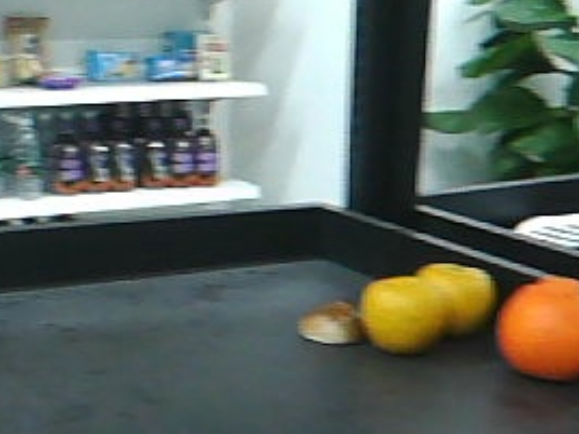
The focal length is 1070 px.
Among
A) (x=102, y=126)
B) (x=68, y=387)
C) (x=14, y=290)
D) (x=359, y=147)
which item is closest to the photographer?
(x=68, y=387)

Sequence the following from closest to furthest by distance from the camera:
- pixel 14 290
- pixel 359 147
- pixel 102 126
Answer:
pixel 14 290 < pixel 359 147 < pixel 102 126

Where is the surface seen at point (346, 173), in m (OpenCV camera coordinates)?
(0.074, -0.056, 1.444)

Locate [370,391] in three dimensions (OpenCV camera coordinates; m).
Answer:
(0.072, 0.158, 0.966)

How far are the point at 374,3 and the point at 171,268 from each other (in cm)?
40.9

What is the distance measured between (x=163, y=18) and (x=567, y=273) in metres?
2.294

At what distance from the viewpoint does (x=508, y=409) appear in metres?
0.948

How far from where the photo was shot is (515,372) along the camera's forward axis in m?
1.041

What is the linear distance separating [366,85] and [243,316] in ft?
1.227

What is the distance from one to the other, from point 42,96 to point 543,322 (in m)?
2.051

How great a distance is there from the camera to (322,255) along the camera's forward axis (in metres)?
1.421

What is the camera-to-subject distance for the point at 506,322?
1.031 metres

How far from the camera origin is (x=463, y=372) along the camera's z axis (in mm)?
1032

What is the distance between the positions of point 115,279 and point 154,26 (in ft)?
7.000

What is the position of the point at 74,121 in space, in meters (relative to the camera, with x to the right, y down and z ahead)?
(-0.615, -0.273, 3.036)

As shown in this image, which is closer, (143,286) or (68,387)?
(68,387)

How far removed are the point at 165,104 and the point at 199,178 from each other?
0.249 m

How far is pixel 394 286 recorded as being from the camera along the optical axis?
1075 mm

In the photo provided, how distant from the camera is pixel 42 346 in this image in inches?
40.29

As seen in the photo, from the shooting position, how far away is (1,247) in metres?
1.182

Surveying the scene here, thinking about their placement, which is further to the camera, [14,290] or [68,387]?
[14,290]

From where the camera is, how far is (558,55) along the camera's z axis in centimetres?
265.6
